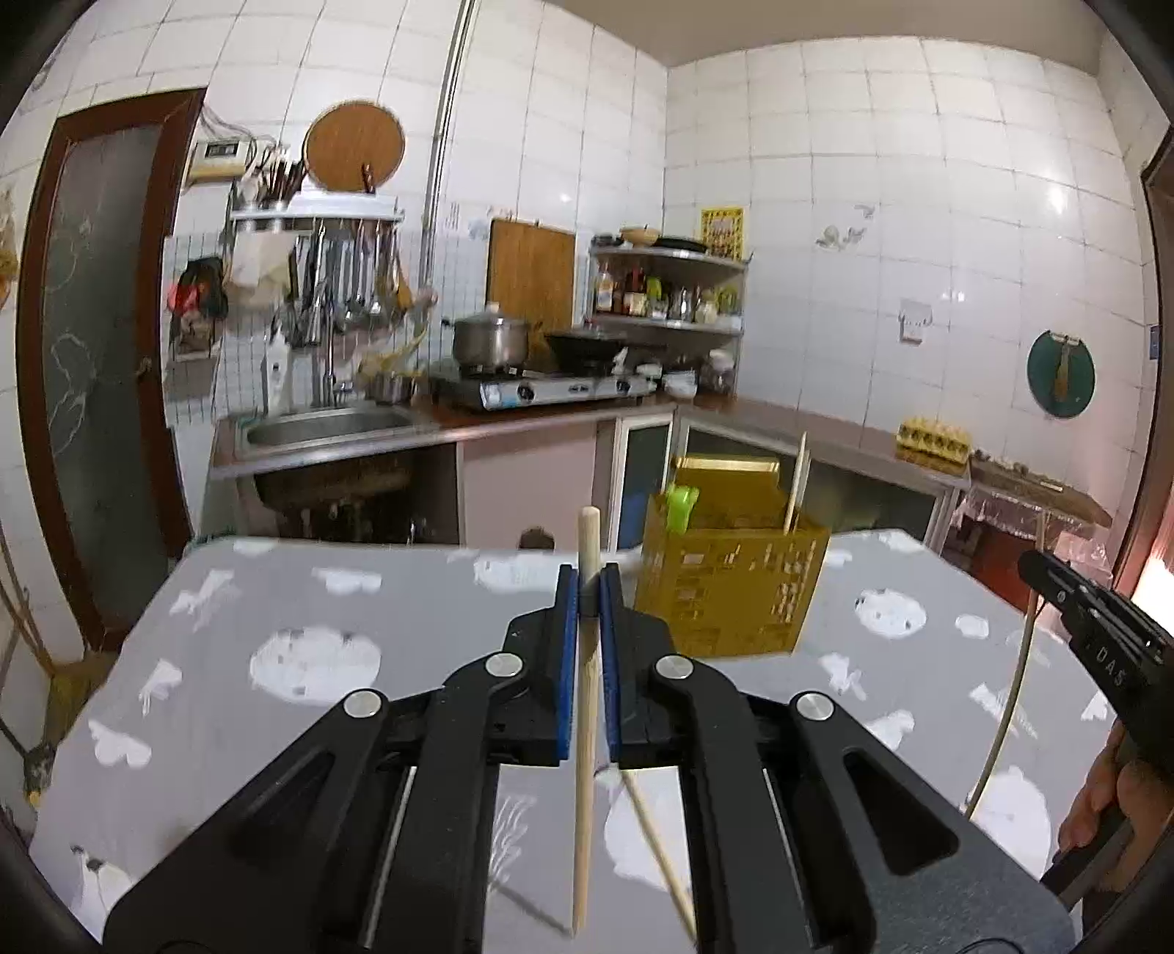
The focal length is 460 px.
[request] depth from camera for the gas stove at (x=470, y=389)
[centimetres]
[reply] approx. 124 cm
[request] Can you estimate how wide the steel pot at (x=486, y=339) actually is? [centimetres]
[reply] approx. 24 cm
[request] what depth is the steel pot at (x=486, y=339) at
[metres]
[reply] approx. 1.31 m
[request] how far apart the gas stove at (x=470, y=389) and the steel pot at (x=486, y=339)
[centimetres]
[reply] approx. 18 cm
